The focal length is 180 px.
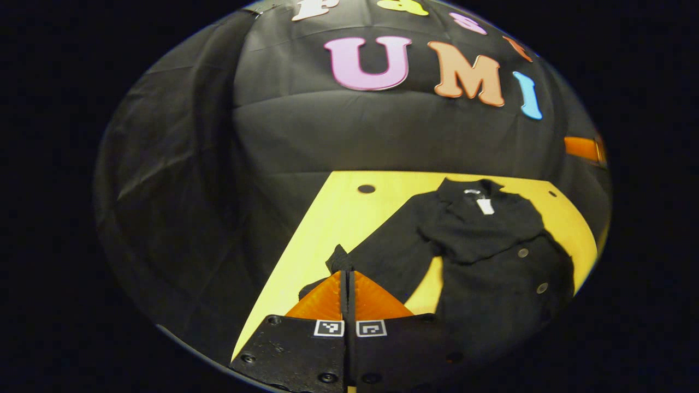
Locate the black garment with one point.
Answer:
[491, 262]

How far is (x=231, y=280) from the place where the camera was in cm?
46.2

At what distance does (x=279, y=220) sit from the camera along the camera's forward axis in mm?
800

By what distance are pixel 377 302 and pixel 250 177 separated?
75.9 centimetres

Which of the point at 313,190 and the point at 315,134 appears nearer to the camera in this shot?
the point at 315,134

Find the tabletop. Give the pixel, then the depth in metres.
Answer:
[349,218], 0.381 metres

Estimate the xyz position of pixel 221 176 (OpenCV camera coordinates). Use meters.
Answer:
(-0.470, -0.093, 0.503)

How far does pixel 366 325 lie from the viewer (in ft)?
0.21

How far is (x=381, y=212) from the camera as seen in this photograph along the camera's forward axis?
0.39 metres

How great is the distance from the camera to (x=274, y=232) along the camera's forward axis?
2.543ft

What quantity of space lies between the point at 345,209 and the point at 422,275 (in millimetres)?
247

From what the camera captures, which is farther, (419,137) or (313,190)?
(313,190)

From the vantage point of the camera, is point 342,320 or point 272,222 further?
point 272,222

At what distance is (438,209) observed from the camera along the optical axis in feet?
1.17

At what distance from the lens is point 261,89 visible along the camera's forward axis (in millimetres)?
489

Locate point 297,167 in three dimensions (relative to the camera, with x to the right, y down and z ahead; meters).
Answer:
(-0.206, -0.137, 0.652)

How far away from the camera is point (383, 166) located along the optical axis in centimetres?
61.7

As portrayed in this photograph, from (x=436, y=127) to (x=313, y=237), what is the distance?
0.56m

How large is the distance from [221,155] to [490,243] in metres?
0.84
